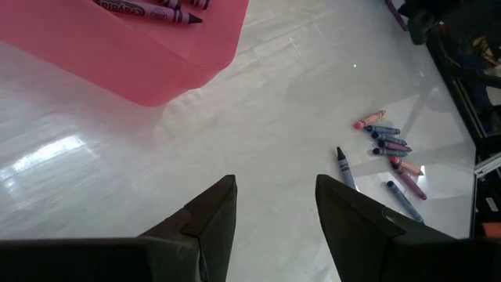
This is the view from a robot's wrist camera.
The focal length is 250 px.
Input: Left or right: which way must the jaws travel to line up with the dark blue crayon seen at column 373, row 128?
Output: right
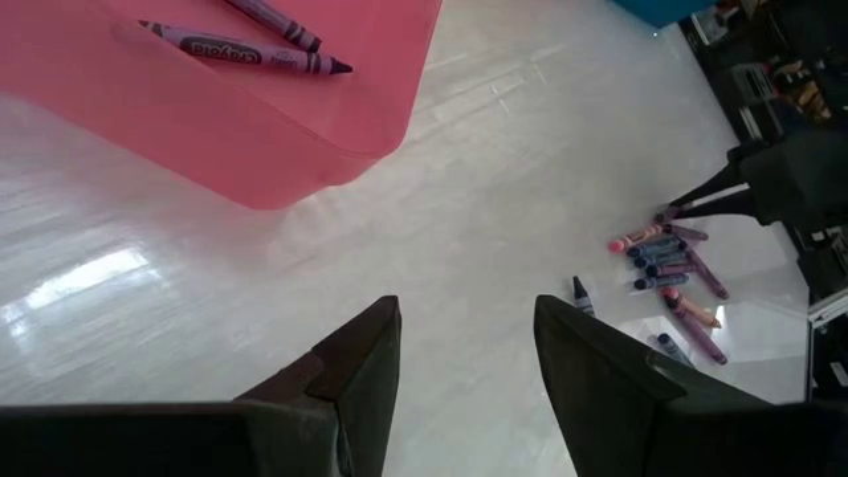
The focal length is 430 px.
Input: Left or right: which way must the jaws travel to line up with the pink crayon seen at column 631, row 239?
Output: right
